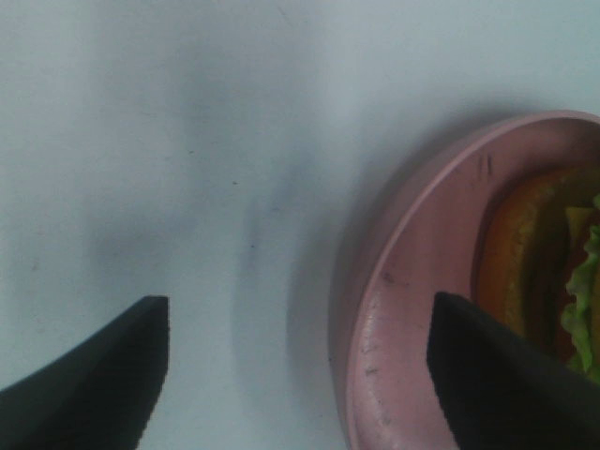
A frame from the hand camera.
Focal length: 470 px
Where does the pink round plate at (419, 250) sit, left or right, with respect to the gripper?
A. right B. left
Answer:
A. right
